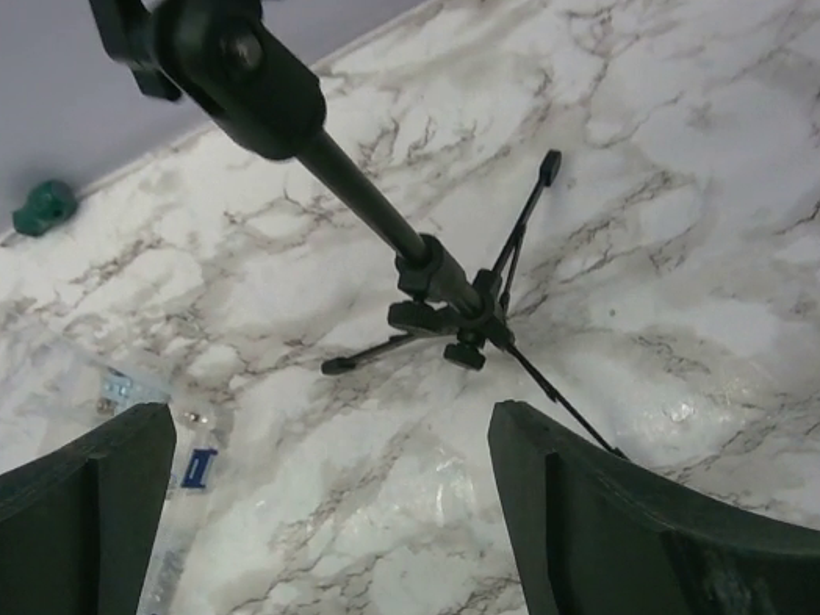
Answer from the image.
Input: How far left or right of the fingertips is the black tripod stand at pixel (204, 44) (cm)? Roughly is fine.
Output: Looks like 2 cm left.
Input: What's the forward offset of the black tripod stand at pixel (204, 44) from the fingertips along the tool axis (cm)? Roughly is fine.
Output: Estimated 3 cm.
